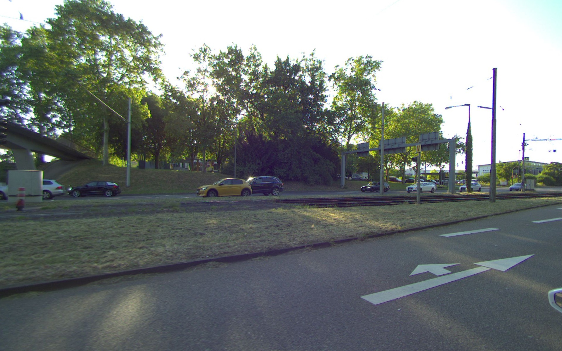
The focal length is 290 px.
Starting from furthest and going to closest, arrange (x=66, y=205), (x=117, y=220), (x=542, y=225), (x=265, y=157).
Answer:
(x=265, y=157) > (x=66, y=205) > (x=542, y=225) > (x=117, y=220)

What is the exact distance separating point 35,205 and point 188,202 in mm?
6583

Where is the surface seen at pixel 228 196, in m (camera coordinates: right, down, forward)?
(-3.58, 1.22, 18.84)

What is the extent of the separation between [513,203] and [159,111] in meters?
54.6

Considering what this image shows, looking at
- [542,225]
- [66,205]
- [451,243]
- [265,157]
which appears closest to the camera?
[451,243]

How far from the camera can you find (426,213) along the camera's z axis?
37.5ft

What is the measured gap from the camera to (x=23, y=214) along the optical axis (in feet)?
32.2

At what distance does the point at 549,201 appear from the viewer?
63.8 feet

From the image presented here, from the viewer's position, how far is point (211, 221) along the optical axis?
339 inches

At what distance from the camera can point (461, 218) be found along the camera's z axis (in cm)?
1056

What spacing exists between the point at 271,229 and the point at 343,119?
41.3 metres

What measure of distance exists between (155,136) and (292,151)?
24.9 metres

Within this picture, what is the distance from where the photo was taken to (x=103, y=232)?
22.5ft

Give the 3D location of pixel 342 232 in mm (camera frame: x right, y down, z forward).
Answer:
(1491, 1323, 7277)

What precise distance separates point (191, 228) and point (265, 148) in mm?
36087

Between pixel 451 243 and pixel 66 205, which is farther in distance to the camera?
pixel 66 205

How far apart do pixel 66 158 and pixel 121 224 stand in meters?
38.5

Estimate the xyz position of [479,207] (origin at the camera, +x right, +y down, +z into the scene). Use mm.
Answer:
(9487, 1395, 13894)

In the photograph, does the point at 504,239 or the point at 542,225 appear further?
the point at 542,225

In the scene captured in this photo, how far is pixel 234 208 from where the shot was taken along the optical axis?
12067 mm

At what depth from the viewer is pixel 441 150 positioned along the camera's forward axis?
64.7 m

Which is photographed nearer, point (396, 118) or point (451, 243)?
point (451, 243)

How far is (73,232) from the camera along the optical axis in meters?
6.90
